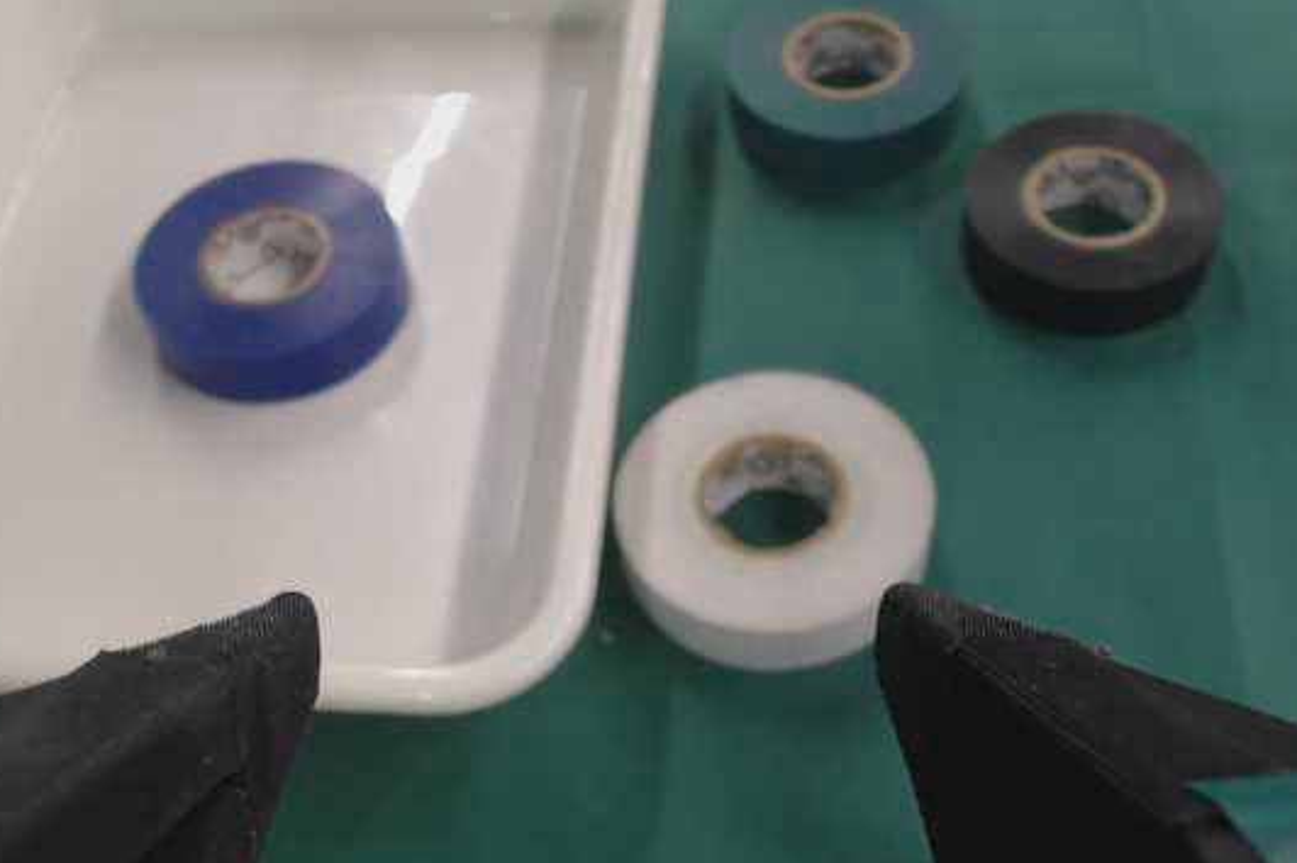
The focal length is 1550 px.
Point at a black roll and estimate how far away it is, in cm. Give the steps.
Position in the image: (1093, 210)
Opposite edges: (966, 223), (1222, 223)
Apparent size = 1222 − 966 = 256 px
True size ≈ 6.5 cm
Distance = focal length × true size ÷ apparent size = 1550 × 6.5 ÷ 256 = 39.4 cm
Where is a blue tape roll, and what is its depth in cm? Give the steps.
Position in the image: (271, 284)
Opposite edges: (151, 322), (399, 239)
Apparent size = √((399 − 151)² + (322 − 239)²) = 262 px
True size ≈ 7.0 cm
Distance = focal length × true size ÷ apparent size = 1550 × 7.0 ÷ 262 = 41.4 cm
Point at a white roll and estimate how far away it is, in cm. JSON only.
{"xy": [791, 608], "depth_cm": 35.3}
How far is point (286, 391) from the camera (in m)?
0.419
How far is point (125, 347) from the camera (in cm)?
44.4
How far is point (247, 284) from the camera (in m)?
0.438
